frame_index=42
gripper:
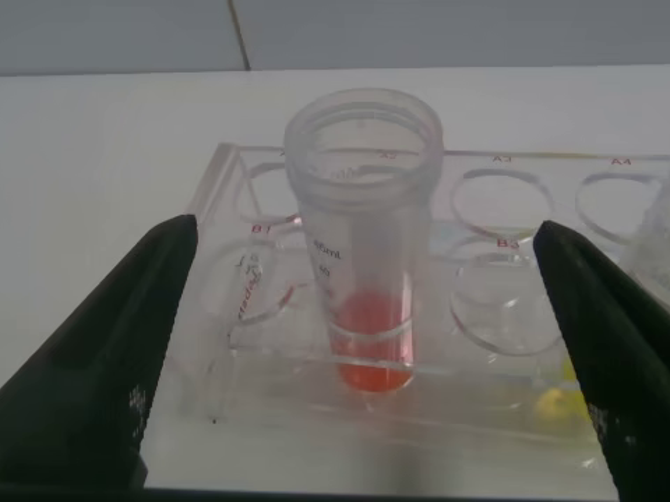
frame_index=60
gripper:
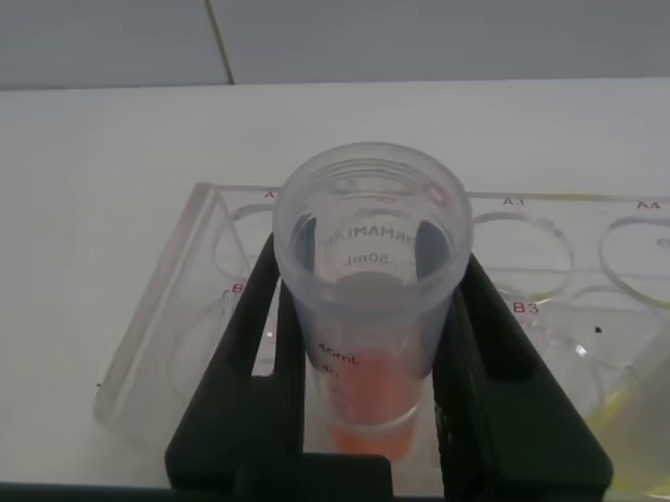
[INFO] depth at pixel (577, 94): 11.0 inches
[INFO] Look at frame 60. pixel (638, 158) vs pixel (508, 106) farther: pixel (508, 106)
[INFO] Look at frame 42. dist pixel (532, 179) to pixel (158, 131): 9.3 inches
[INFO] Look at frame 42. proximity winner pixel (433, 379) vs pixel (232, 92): pixel (433, 379)
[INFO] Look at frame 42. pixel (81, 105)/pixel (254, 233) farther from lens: pixel (81, 105)
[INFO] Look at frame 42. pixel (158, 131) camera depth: 12.1 inches
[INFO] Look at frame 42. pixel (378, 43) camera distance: 11.9 inches
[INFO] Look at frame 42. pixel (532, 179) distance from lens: 9.3 inches
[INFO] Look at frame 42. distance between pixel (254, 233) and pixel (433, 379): 4.6 inches
